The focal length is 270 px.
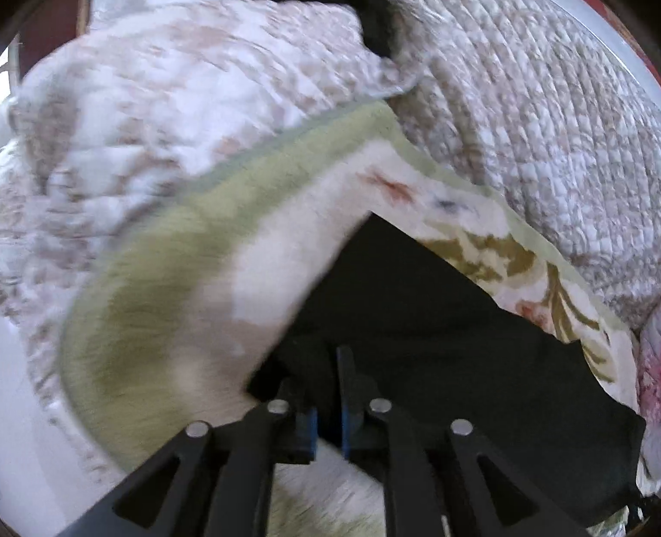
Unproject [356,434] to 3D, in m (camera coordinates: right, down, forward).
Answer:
(0.008, 0.049, 0.067)

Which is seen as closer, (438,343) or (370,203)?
(438,343)

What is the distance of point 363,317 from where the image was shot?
6.32 inches

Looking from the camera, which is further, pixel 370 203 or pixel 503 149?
pixel 503 149

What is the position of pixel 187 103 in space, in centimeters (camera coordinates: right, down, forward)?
(-7.9, -9.4, 11.0)

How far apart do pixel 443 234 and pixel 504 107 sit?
0.299m

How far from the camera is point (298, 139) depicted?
0.185m

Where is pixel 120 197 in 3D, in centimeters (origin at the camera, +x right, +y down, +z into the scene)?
(-11.7, -4.2, 11.0)

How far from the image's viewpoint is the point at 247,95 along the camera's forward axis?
142 millimetres

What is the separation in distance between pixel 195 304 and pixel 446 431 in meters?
0.121

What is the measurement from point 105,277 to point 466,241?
0.283m

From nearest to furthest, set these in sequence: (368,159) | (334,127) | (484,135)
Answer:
(334,127) → (368,159) → (484,135)

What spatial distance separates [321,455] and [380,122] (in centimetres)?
32.2

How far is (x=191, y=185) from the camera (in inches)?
5.00

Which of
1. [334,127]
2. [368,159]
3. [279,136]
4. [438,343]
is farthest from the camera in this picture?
[368,159]

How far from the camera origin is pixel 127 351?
89 millimetres

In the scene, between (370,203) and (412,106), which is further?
(412,106)

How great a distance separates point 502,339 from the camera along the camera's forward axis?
0.173 m

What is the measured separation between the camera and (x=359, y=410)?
2.94 inches

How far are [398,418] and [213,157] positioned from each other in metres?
0.159

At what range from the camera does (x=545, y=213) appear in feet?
1.132

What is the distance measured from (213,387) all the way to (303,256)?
10.3 centimetres

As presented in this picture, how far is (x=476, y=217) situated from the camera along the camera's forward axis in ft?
0.857
